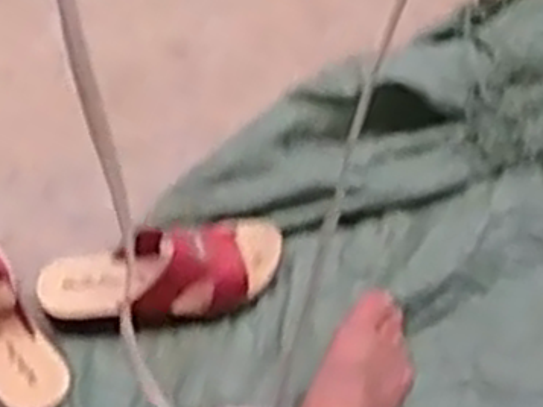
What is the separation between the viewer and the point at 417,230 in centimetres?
109.8

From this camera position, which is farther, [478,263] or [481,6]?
[481,6]

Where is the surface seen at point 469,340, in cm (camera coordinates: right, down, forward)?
(17.9, 12.5, 102.7)

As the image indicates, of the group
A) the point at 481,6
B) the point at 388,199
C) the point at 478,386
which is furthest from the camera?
the point at 481,6

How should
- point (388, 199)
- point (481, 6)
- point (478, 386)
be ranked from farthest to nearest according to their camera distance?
point (481, 6), point (388, 199), point (478, 386)

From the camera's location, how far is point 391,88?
1.12 meters

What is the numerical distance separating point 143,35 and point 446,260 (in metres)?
0.46

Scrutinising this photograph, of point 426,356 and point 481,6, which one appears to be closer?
point 426,356

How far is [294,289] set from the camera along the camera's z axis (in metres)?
1.06

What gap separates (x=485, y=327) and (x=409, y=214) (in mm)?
147

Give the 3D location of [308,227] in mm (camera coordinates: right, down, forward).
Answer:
(35, 23, 1094)

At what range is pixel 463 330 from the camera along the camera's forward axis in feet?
3.39

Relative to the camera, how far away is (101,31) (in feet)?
4.21

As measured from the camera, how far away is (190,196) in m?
1.10

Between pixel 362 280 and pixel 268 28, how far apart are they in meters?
0.38

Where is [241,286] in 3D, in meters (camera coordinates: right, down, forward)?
(-0.028, 0.077, 1.034)

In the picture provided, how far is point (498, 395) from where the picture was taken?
99.4 centimetres

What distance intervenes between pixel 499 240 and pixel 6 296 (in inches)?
18.33

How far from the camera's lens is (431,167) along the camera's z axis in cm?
112.2

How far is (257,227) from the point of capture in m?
1.09

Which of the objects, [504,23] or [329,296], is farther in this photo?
[504,23]

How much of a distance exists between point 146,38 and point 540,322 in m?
0.55

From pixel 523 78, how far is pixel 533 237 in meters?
0.20
